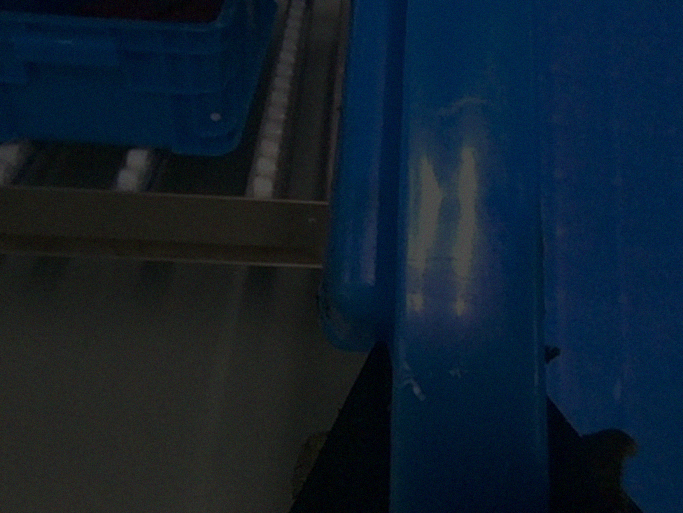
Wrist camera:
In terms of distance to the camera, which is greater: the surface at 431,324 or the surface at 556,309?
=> It's the surface at 556,309.
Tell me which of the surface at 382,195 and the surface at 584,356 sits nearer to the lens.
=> The surface at 382,195, by the look of it.
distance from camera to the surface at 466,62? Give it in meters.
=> 0.080 meters from the camera.
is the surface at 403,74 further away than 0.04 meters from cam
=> yes
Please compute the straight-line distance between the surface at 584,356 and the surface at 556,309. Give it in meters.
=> I'd say 0.017 meters.
